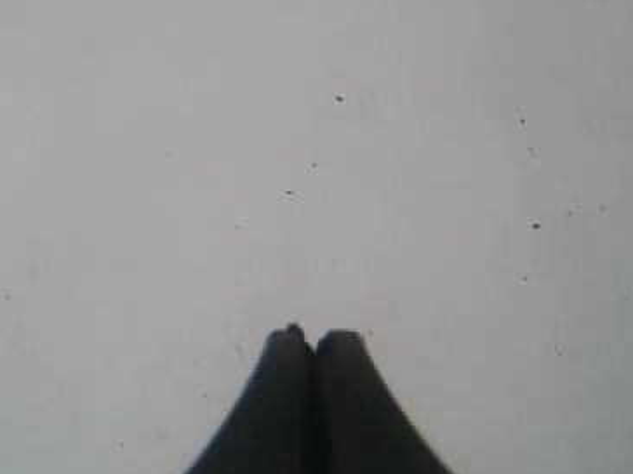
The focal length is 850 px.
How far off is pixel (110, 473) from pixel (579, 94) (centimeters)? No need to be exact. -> 21 cm
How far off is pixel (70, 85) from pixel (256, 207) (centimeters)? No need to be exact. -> 15 cm
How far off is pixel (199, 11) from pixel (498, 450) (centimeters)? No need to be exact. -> 28 cm
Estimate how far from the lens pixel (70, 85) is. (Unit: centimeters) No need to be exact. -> 42 cm
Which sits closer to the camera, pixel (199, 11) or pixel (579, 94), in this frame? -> pixel (579, 94)
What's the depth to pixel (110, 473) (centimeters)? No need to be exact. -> 27 cm
